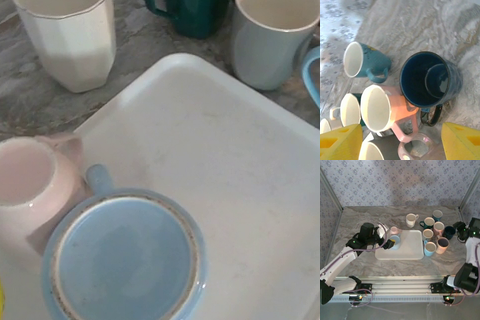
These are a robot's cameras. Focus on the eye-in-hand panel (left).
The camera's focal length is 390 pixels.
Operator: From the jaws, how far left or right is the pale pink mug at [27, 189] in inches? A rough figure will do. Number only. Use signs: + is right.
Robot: -4
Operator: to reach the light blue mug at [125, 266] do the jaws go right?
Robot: nope
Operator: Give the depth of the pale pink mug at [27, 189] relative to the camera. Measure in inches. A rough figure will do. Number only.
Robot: 10
